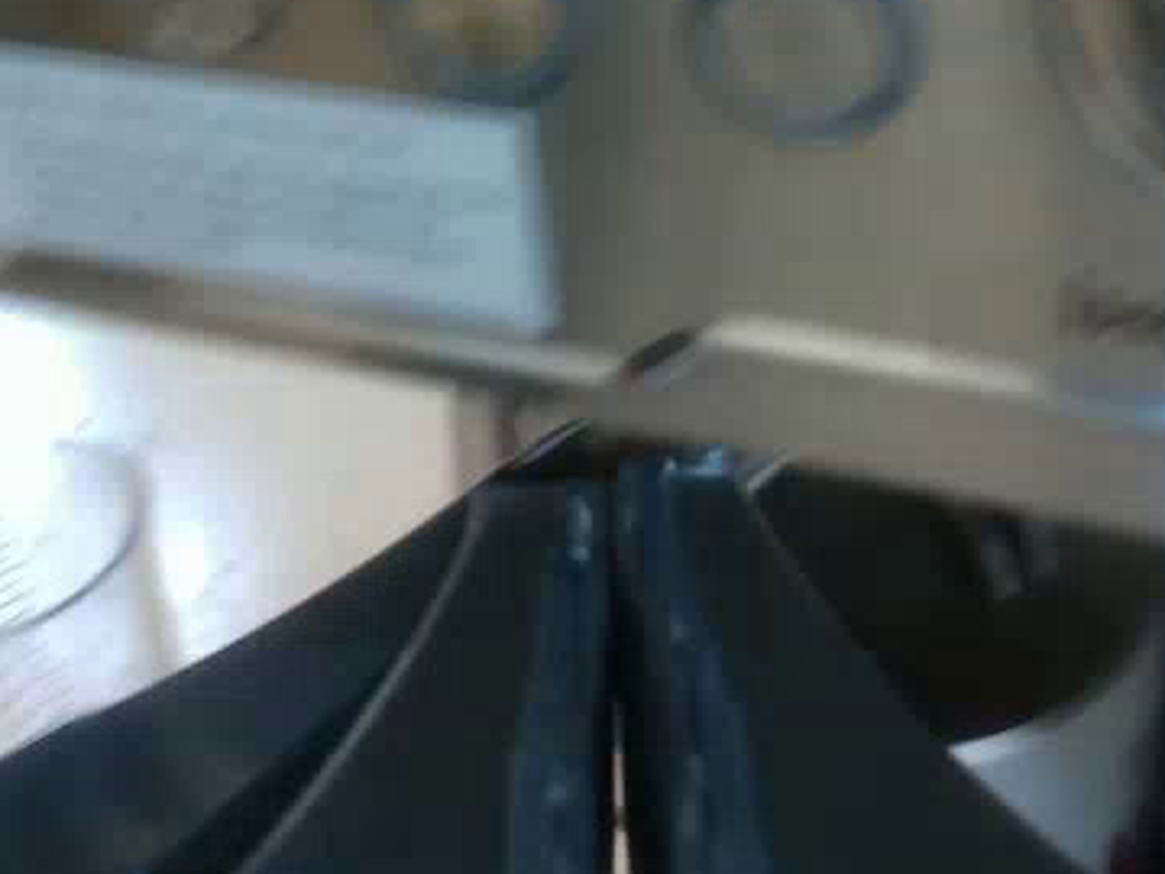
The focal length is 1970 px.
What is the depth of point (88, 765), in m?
0.204
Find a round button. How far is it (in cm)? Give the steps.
Pixel: (800, 11)
Edges: (690, 30), (914, 30)
Size in the image = 914 − 690 = 224 px
Physical size ≈ 1.9 cm
Distance from the camera = focal length × physical size ÷ size in the image = 1970 × 1.9 ÷ 224 = 16.7 cm
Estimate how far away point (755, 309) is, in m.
0.183
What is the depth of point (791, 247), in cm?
17.8
